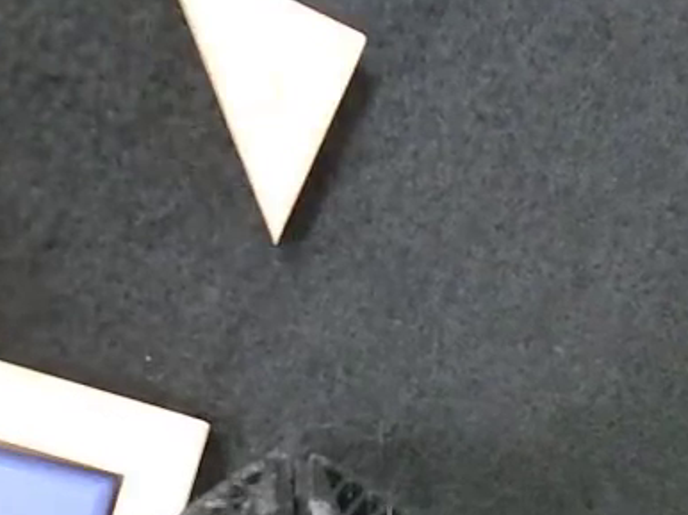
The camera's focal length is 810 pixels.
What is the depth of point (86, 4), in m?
0.13
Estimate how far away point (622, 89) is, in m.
0.14
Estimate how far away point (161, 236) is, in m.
0.13
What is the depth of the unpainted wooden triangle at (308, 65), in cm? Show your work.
True size ≈ 2.6 cm
Edge pixels: (218, 101), (364, 44)
Apparent size = sqrt((364 - 218)^2 + (101 - 44)^2) = 157 px
Distance from the camera = focal length * true size / apparent size = 810 * 2.6 / 157 = 13.4 cm
